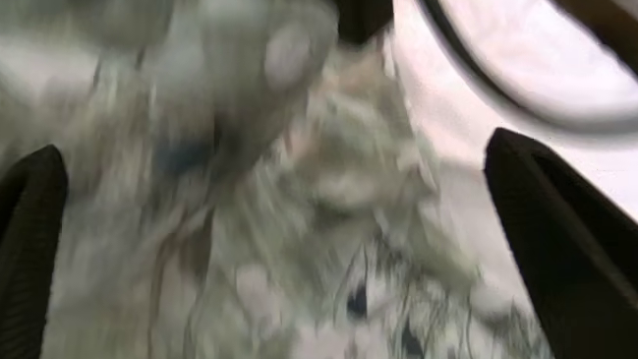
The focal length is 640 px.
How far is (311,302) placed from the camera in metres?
0.388

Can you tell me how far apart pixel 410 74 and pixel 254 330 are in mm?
230

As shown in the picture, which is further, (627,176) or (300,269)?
(627,176)

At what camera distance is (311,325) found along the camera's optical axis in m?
0.382

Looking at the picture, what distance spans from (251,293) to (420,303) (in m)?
0.103

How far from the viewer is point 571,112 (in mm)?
501

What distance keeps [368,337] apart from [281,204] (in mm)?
98

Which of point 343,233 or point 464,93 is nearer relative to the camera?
point 343,233

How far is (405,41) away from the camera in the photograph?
50.9cm

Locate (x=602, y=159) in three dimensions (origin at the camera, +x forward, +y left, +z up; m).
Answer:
(0.481, -0.195, 0.014)

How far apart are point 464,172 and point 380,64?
0.104 m

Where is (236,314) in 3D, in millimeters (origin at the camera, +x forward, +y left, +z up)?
(377, 51, -81)

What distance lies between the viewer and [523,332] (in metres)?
0.401

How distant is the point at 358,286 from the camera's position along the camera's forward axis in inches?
15.64

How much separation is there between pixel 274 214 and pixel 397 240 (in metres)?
0.080

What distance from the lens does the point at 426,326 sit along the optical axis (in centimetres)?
39.3

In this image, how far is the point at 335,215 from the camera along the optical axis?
413 millimetres

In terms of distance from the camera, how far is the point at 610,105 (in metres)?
0.515

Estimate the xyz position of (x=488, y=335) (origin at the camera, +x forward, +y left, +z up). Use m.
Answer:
(0.396, -0.098, -0.093)

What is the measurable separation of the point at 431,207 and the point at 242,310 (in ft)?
0.472

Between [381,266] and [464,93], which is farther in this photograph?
[464,93]
